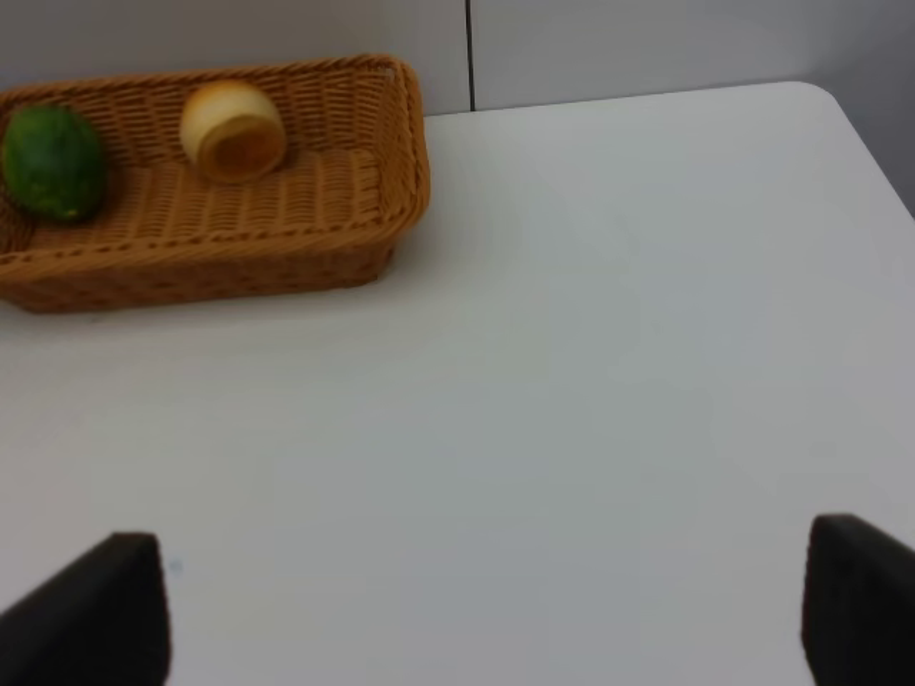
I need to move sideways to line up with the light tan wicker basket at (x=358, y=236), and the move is 5.8 cm left.
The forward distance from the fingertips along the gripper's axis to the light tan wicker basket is 38.0 cm.
